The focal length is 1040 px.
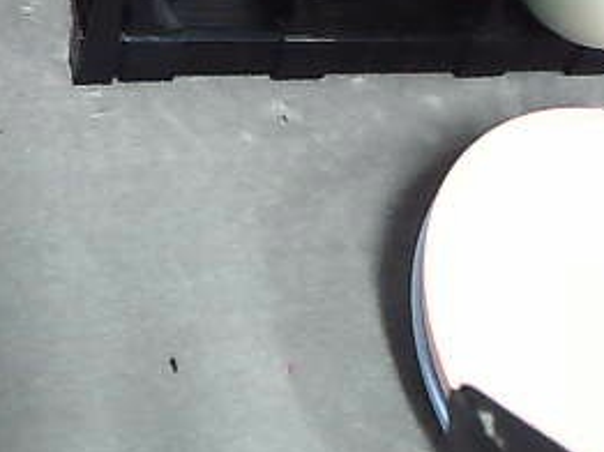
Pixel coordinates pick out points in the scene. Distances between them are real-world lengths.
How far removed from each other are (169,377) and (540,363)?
0.144 meters

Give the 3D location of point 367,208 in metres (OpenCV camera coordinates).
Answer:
(0.026, -0.007, 0.423)

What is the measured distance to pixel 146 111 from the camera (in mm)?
409

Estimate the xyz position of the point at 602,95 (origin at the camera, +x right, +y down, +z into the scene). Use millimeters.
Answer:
(136, -60, 496)

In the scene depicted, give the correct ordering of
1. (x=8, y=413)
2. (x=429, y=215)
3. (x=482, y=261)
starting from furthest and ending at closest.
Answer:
(x=482, y=261)
(x=429, y=215)
(x=8, y=413)

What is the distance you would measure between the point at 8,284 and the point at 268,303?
3.73 inches

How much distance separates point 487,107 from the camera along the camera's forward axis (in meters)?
0.470

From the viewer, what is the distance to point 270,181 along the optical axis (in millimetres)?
413

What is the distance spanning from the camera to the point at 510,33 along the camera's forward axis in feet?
1.496

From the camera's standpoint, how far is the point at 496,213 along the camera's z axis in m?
0.424

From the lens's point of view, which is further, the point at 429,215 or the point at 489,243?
the point at 489,243

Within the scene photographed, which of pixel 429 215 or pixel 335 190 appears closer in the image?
pixel 429 215

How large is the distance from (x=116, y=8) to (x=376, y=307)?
14.8 centimetres

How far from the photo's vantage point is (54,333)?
13.90 inches

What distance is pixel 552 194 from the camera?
0.439m

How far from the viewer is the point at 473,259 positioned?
16.40 inches

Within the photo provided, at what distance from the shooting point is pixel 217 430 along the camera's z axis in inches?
14.04

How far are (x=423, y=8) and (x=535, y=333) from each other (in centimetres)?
15.1

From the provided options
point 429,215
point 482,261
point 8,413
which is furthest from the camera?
point 482,261

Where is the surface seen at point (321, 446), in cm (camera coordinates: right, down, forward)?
(0.6, 7.5, 36.7)

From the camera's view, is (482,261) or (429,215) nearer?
(429,215)

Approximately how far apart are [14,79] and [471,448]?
32.0 centimetres

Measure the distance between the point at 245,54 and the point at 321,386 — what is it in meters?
0.137
